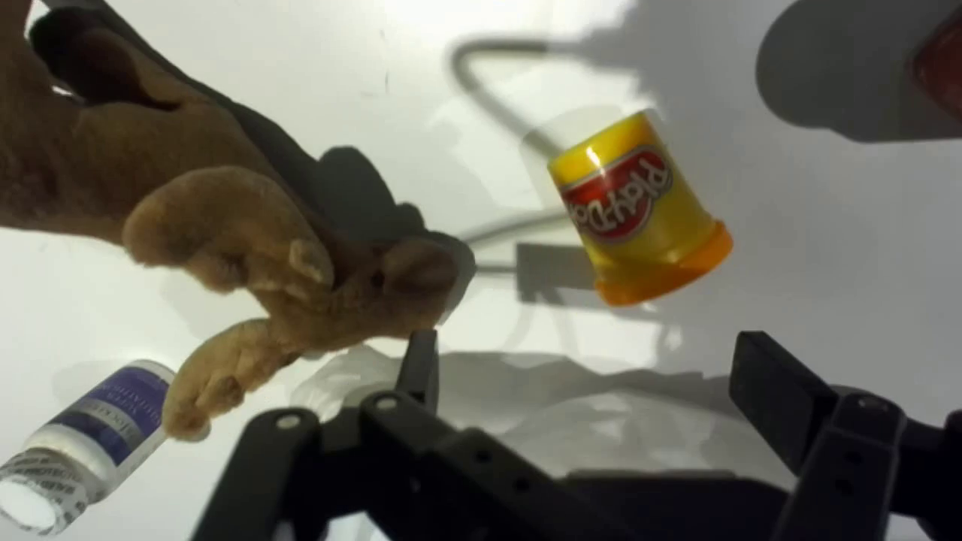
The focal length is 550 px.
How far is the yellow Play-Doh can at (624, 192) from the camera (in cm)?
18.3
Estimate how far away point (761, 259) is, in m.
0.220
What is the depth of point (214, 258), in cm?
17.2
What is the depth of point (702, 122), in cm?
20.2
